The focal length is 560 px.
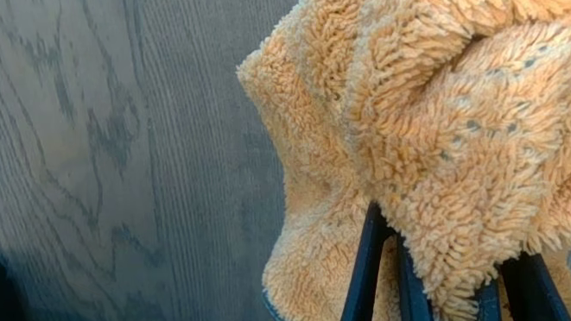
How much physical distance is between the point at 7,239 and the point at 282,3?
30.9 cm

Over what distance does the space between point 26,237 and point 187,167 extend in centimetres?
15.9

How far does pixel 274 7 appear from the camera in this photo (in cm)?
39.7

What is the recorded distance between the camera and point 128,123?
45.3cm

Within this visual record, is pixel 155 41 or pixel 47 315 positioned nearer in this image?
pixel 155 41

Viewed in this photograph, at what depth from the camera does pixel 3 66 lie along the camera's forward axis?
0.455 metres

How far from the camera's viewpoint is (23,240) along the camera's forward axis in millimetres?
511

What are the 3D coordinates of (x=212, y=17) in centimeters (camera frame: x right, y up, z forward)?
(-4.7, 9.7, 41.0)

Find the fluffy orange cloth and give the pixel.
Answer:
[495, 85]

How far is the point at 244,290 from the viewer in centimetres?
48.8

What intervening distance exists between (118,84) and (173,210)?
10.4 cm

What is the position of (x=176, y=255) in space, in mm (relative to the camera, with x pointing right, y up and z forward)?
(-88, -81, 487)

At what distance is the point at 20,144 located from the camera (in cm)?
47.8

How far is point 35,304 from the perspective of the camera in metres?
0.535

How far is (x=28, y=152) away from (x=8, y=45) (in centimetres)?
8.1

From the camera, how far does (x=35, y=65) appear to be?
450 mm
